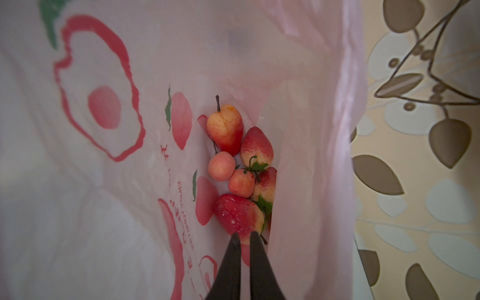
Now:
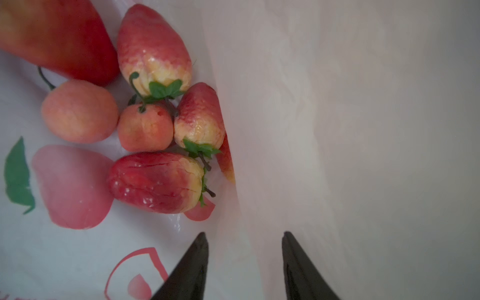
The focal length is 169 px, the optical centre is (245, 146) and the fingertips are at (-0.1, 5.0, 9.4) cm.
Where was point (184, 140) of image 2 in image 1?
[259, 196]
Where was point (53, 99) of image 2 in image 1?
[218, 157]
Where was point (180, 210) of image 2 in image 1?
[247, 237]
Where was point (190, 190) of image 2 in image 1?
[255, 228]
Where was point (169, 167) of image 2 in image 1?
[248, 207]
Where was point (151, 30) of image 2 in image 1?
[261, 139]
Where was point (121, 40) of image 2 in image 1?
[247, 141]
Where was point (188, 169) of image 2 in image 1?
[257, 213]
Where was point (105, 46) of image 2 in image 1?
[238, 142]
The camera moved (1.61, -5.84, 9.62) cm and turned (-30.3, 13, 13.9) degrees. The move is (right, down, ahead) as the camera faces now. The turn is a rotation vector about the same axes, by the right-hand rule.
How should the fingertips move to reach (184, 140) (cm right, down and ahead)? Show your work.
Match in image 1: (259, 196)
Lens distortion: small
Corrected for the turn = (259, 196) rotated by (30.3, -13, -13.9) degrees = (220, 105)
Shift in x = 220 - 184 = 36 px
Pixels from centre = 220 - 245 = -25 px
Depth = (focal length · move right - pixels from centre · move ahead) / shift = (169 · 1.61 - (-25) · 9.62) / 36 = (272.09 - (-240.5)) / 36 = 512.59 / 36 = 14.2 cm
Right of the camera = (x - centre x) · depth / focal length = (184 - 245) · 14.2 / 169 = -5.1 cm
Down from the camera = (y - centre y) · depth / focal length = (140 - 146) · 14.2 / 169 = -0.5 cm
From the fingertips = (right, down, depth) - fingertips = (-5.1, -0.5, 14.2) - (-0.1, 5.0, 9.4) = (-5.0, -5.5, 4.8) cm
Would the fingertips close on that exact spot? no
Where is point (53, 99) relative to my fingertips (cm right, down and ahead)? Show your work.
Match in image 1: (218, 157)
Lens distortion: small
Corrected for the turn = (218, 157) rotated by (30.3, -13, -13.9) degrees = (163, 73)
Shift in x = 163 - 53 = 110 px
Pixels from centre = 163 - 245 = -82 px
Depth = (focal length · move right - pixels from centre · move ahead) / shift = (169 · 1.61 - (-82) · 9.62) / 110 = (272.09 - (-788.84)) / 110 = 1060.93 / 110 = 9.6 cm
Right of the camera ≈ -11.0 cm
Down from the camera ≈ -2.5 cm
From the fingertips = (right, down, depth) - fingertips = (-11.0, -2.5, 9.6) - (-0.1, 5.0, 9.4) = (-10.9, -7.5, 0.2) cm
Would the fingertips close on that exact spot? no
